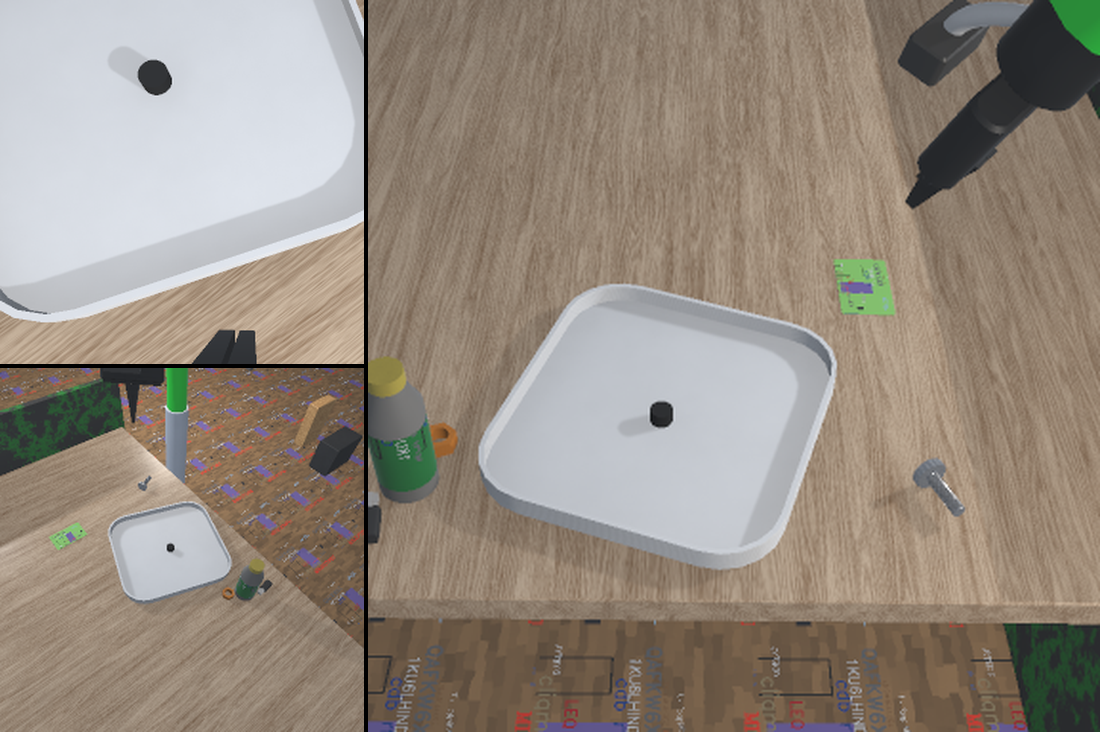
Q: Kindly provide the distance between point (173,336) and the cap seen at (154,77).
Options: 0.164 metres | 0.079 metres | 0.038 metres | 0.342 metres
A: 0.164 metres
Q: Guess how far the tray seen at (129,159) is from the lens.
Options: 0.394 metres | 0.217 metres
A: 0.394 metres
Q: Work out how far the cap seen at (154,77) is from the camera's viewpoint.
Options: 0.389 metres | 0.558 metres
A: 0.389 metres
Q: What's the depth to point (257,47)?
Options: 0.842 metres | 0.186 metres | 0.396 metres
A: 0.396 metres
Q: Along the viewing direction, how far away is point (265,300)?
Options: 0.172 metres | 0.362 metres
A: 0.362 metres
